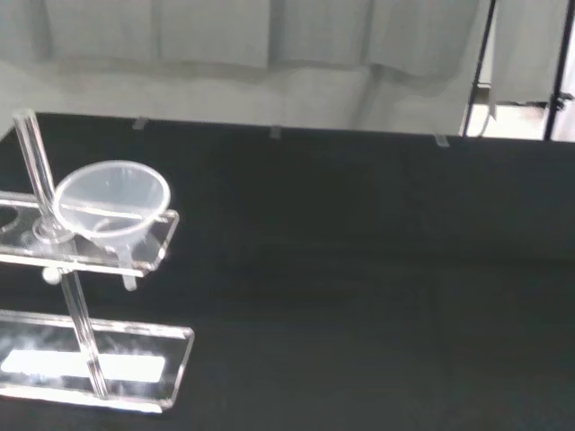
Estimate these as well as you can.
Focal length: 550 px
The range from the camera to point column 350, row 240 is 74.9 centimetres.
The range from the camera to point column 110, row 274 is 67.8 centimetres.
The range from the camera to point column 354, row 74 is 120.8 centimetres.
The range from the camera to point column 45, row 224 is 45.5 centimetres.
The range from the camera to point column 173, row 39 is 112.3 centimetres.
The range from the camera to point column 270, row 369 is 57.6 centimetres.
